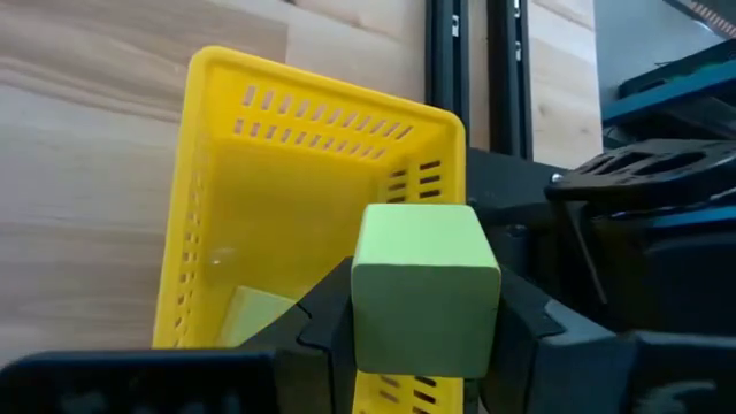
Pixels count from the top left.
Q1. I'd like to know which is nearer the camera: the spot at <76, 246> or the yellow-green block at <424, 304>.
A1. The yellow-green block at <424, 304>.

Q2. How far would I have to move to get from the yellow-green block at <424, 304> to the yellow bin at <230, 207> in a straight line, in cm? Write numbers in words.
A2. Twelve centimetres.

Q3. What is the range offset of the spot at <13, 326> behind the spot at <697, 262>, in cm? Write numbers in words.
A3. Five centimetres.

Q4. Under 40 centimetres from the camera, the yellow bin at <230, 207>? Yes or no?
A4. Yes.

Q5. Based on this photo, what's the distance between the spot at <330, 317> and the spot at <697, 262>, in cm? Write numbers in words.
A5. Eight centimetres.

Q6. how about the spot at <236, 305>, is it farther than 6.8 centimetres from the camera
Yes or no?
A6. Yes.

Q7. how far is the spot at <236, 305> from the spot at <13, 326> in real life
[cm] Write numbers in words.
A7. Eight centimetres.

